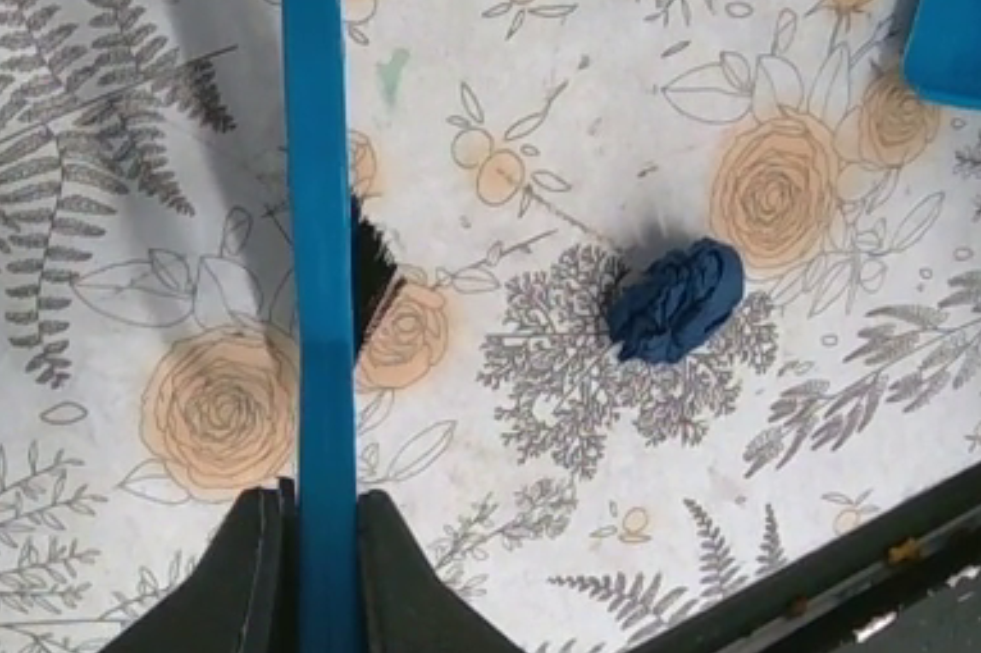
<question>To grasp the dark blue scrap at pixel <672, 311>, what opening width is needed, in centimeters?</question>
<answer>2.2 centimeters</answer>
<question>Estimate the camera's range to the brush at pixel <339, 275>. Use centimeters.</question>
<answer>14.9 centimeters</answer>
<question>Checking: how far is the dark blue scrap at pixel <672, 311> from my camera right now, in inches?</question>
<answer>10.1 inches</answer>
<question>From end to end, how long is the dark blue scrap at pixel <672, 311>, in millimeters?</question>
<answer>34 millimeters</answer>
